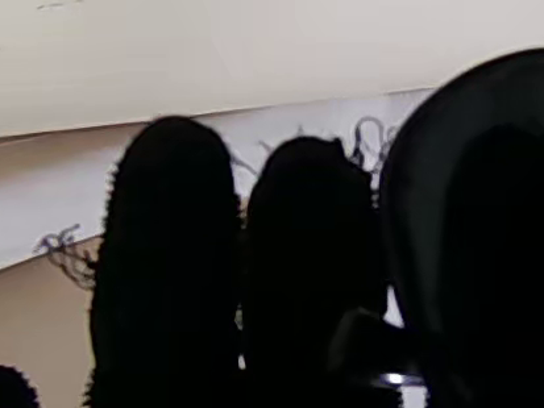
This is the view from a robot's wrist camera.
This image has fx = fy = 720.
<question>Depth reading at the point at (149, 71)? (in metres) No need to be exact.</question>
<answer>From the lens, the point at (149, 71) is about 0.44 m away.</answer>
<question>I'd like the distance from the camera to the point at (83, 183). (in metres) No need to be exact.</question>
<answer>The depth of the point at (83, 183) is 0.47 m.</answer>
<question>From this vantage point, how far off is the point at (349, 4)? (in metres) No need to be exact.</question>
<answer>Along the camera's viewing axis, the point at (349, 4) is 0.46 m out.</answer>
